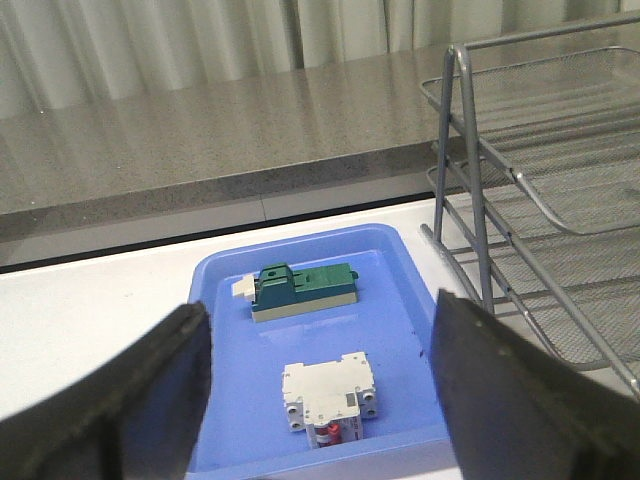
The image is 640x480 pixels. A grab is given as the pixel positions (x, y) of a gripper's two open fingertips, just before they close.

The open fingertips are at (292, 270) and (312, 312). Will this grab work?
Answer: Yes

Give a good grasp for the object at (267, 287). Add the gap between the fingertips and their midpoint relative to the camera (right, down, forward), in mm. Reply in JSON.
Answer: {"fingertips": [[310, 266], [310, 313]], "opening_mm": 89, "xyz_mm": [-12, 82, 570]}

